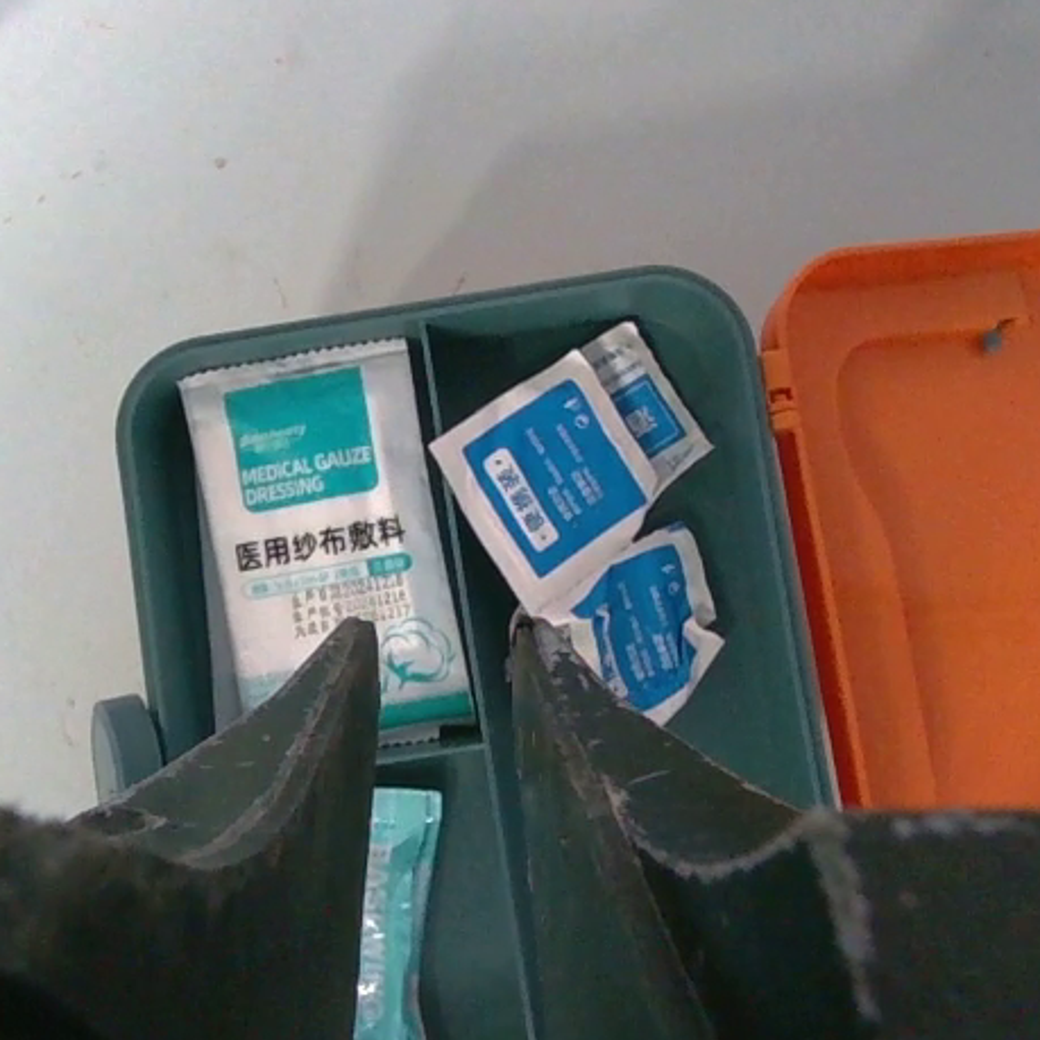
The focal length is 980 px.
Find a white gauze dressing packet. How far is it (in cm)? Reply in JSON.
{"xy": [302, 422], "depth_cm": 24.6}
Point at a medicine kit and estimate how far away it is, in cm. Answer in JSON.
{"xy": [1002, 520], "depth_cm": 27.8}
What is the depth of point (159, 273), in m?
0.375
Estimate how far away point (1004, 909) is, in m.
0.031
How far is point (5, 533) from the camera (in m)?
0.369
